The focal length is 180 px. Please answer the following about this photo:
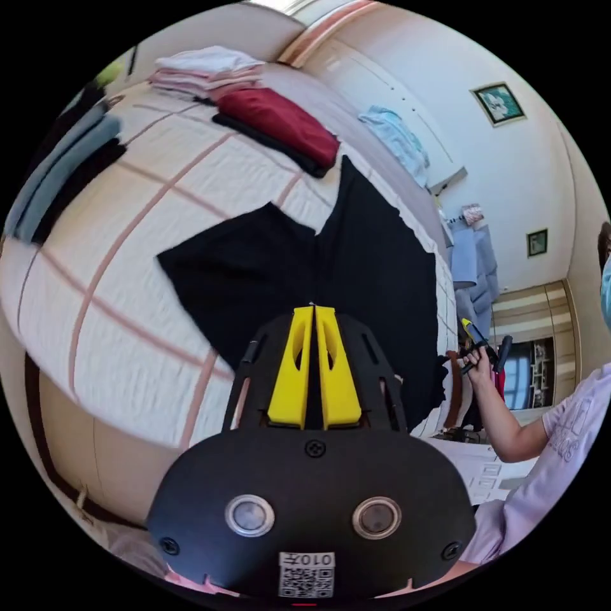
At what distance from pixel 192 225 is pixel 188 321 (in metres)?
0.148

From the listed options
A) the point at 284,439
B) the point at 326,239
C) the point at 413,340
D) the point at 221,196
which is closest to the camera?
the point at 284,439

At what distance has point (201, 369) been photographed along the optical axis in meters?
0.208

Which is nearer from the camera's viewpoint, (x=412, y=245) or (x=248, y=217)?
(x=248, y=217)

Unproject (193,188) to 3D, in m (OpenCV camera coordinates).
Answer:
(-0.197, -0.213, 0.228)

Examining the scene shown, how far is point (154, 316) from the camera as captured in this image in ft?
0.592

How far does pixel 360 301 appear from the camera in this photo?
39.1cm

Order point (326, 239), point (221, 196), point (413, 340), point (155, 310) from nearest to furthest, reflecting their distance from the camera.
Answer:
point (155, 310) < point (221, 196) < point (326, 239) < point (413, 340)

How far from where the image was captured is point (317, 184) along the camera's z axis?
0.391m

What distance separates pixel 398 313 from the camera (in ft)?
1.579

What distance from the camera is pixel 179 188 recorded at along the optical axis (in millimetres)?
214

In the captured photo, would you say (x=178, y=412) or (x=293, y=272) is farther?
(x=293, y=272)

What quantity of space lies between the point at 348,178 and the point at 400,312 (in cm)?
44.9

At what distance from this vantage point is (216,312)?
0.227 metres

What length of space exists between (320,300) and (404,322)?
0.327m

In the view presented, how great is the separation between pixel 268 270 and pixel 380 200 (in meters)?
0.574

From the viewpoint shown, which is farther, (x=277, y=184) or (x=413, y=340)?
(x=413, y=340)

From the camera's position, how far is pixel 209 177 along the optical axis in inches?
9.63

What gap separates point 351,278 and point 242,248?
0.238 meters

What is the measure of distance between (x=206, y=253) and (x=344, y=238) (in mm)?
302

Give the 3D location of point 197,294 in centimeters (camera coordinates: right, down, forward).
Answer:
(-14.9, -2.1, 21.6)

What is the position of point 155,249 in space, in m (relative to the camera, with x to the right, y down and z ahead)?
(-0.214, -0.086, 0.188)

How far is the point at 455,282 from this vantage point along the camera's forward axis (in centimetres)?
162.0
